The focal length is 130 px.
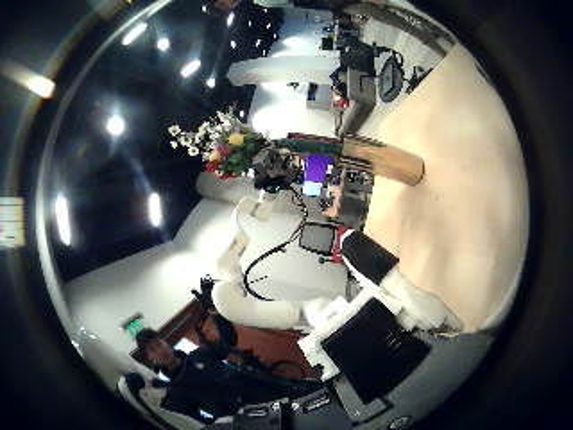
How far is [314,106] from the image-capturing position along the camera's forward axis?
3.612 meters

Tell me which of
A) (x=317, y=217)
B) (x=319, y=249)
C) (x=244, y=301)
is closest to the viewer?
(x=244, y=301)

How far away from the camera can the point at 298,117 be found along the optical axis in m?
3.858

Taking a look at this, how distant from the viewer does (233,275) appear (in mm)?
436

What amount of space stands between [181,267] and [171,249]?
541mm

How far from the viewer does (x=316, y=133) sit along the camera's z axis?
151.18 inches

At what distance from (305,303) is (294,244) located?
2.164 m

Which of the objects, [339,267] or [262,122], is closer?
[339,267]

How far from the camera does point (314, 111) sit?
375.7 cm

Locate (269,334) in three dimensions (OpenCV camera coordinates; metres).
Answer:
(-0.144, 1.461, 1.285)

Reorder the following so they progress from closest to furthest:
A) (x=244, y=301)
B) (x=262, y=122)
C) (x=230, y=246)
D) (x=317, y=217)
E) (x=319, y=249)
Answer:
(x=244, y=301)
(x=230, y=246)
(x=319, y=249)
(x=317, y=217)
(x=262, y=122)

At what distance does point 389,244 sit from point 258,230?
2404 millimetres

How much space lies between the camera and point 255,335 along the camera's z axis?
124.8 centimetres

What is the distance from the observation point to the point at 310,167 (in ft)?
6.619

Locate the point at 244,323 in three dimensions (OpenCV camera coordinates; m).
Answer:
(-0.111, 0.334, 0.330)

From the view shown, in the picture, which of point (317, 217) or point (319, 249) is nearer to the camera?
point (319, 249)

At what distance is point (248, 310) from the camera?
1.112 ft

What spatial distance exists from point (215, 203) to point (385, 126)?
328.8 cm

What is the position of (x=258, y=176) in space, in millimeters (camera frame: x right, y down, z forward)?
(-89, -138, 521)

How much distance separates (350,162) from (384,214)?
31.7 cm

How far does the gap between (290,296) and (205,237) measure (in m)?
1.850

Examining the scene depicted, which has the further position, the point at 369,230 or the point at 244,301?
the point at 369,230

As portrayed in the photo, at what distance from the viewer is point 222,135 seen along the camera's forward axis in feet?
1.223
